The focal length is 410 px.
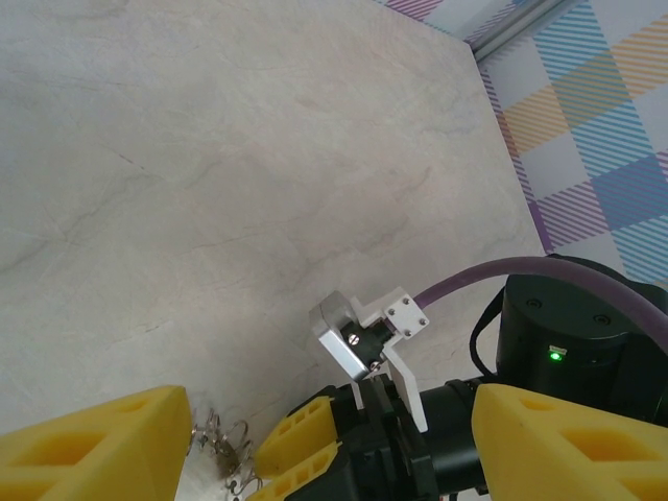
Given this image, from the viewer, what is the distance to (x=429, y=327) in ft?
1.354

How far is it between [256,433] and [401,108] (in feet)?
1.322

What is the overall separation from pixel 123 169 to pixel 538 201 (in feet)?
2.190

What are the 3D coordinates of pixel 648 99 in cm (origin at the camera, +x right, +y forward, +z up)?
(46.2, 58.5, 21.9)

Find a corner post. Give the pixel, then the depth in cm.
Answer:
(522, 26), 68.0 cm

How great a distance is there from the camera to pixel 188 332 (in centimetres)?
26.5

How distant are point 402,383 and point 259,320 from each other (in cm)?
12.5

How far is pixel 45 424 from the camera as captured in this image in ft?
0.235

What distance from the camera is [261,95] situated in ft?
1.205

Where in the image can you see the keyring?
[224,454]

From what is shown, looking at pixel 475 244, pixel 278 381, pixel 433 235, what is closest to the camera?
pixel 278 381

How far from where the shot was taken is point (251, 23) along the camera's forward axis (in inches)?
15.25

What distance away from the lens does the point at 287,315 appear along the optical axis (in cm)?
31.6

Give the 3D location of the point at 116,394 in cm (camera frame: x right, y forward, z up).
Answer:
(-12.0, 23.0, -8.1)

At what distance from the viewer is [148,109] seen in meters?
0.295

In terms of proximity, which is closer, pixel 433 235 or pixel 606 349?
pixel 606 349

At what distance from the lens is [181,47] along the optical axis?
1.082ft

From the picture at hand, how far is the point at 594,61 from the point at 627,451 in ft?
2.455

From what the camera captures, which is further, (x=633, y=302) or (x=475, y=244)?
(x=475, y=244)
